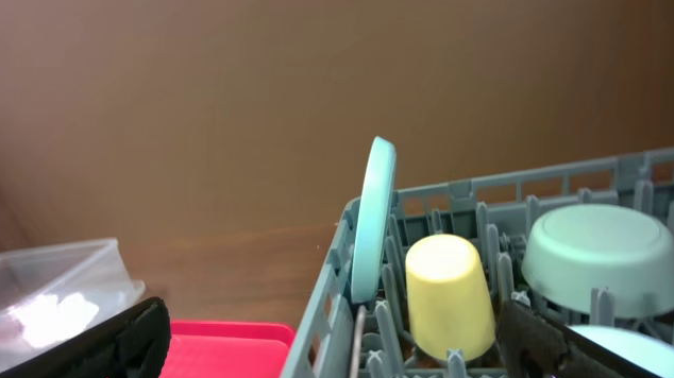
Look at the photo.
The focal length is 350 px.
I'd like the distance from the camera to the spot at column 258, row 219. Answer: approx. 711 millimeters
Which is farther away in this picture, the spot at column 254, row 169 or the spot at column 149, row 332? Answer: the spot at column 254, row 169
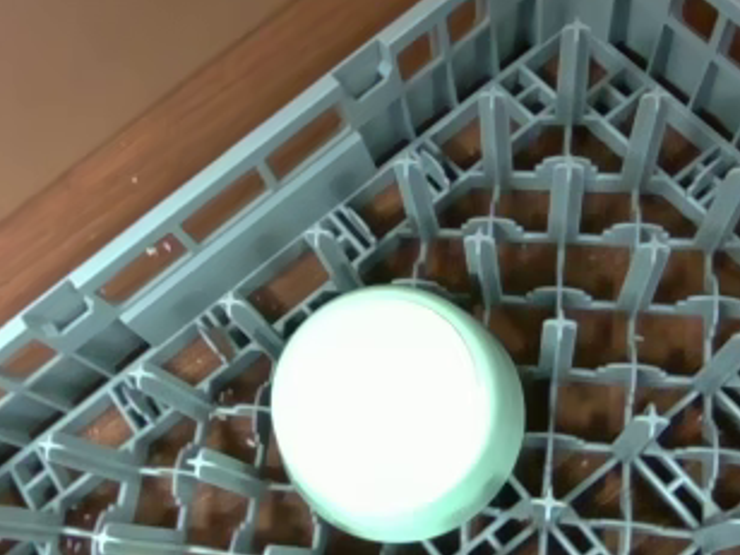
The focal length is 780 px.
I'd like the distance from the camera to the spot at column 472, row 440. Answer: approx. 315 millimeters
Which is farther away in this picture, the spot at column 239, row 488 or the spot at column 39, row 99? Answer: the spot at column 39, row 99
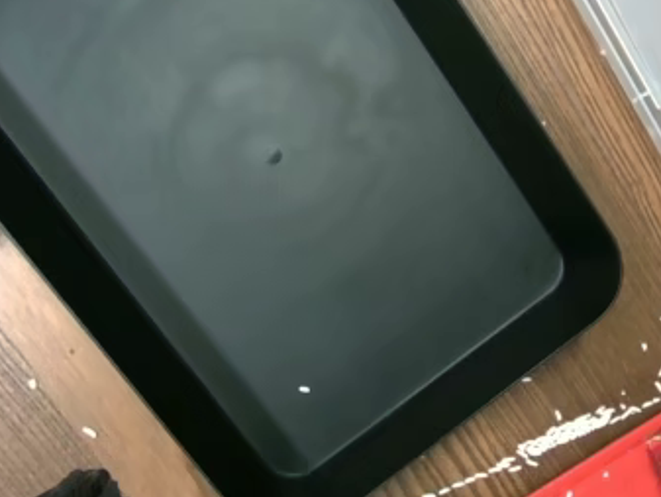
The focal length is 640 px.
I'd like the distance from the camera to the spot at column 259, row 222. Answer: approx. 291 millimeters
